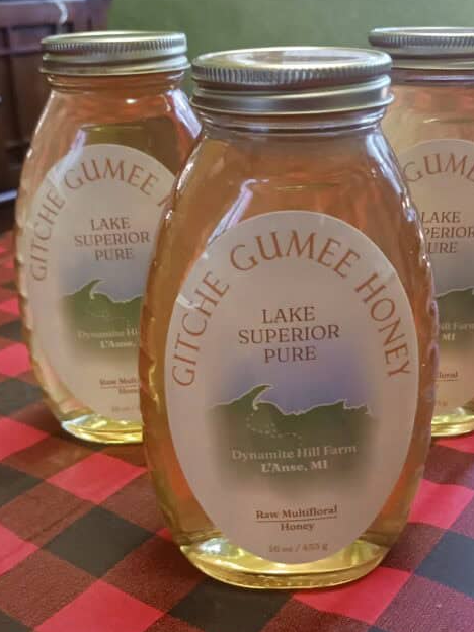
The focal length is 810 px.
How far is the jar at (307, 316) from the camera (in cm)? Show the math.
Endpoints: (286, 47), (286, 590)
Actual size ≈ 15.2 cm
Apparent size = 590 - 47 = 543 px
Distance = focal length · actual size / apparent size = 810 · 15.2 / 543 = 22.7 cm
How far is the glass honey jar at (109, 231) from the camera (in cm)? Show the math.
Endpoints: (140, 32), (74, 437)
Actual size ≈ 15.3 cm
Apparent size = √((140 - 74)² + (437 - 32)²) = 410 px
Distance = focal length · actual size / apparent size = 810 · 15.3 / 410 = 30.2 cm
